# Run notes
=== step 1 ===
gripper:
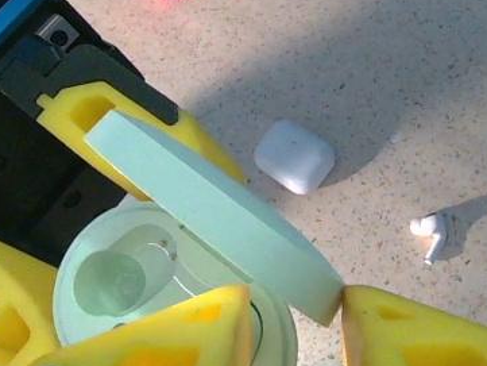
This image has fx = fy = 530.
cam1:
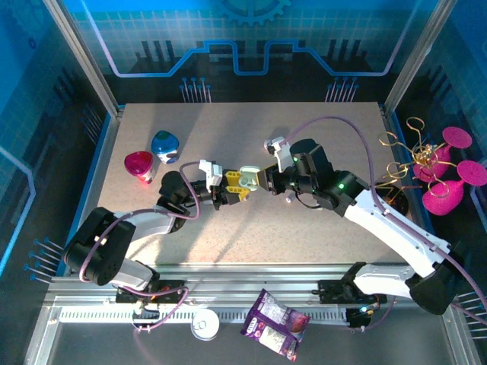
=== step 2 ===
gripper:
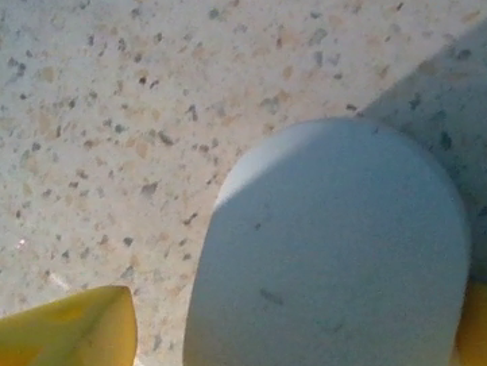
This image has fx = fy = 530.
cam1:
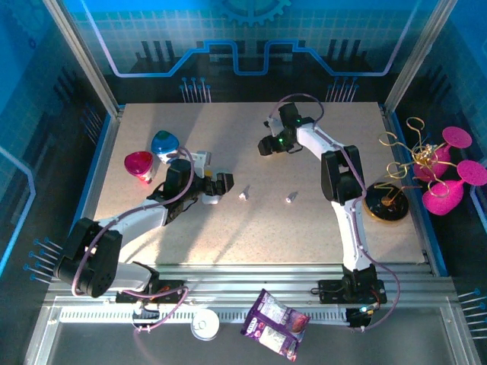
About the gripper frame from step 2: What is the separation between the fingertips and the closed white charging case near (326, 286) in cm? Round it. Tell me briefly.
I estimate 2 centimeters.
